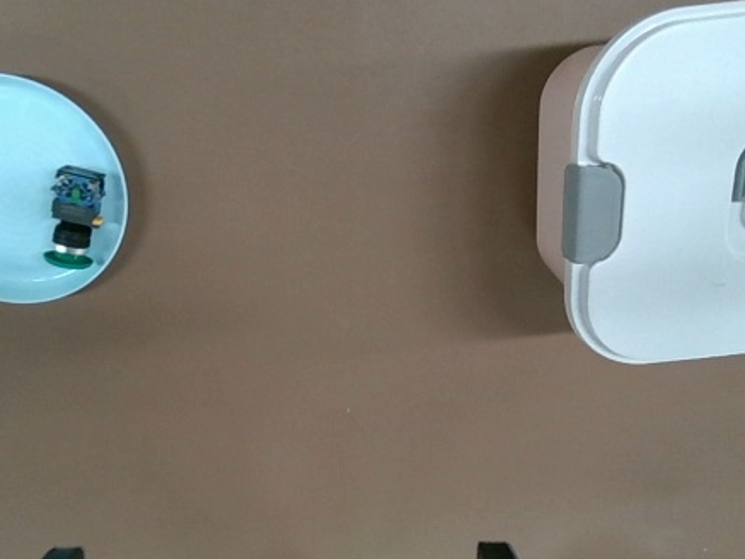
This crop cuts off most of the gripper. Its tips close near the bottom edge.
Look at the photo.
> Give the distance from the end effector fingertips to the box at pixel column 732, row 198. A rough figure will do.
roughly 397 mm
